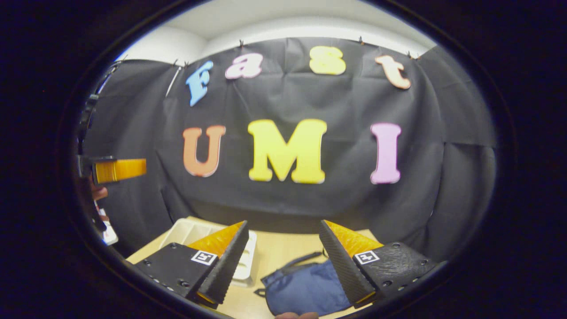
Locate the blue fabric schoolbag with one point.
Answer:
[306, 290]

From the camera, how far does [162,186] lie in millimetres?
645

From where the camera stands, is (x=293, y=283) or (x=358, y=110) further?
(x=358, y=110)

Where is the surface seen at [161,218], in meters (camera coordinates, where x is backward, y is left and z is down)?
(-0.630, 0.744, 0.320)

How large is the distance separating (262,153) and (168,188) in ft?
2.059

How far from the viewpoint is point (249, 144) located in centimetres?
67.9

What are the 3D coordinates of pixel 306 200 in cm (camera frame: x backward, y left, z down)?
(-67.5, -11.8, 14.3)

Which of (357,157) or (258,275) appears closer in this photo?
(258,275)

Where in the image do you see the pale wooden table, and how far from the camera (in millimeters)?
(274, 252), 586 millimeters

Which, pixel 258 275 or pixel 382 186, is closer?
pixel 258 275

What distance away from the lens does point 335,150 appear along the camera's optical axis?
60.9 centimetres

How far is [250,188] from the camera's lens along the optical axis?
2.348ft

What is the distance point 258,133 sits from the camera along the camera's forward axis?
660 mm

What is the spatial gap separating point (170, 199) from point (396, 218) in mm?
1338

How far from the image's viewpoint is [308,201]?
0.674 metres

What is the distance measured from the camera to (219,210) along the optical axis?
75.8cm

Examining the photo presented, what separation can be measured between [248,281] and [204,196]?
57.8 centimetres

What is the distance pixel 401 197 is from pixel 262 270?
31.08 inches

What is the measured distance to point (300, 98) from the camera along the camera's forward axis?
59.7 cm
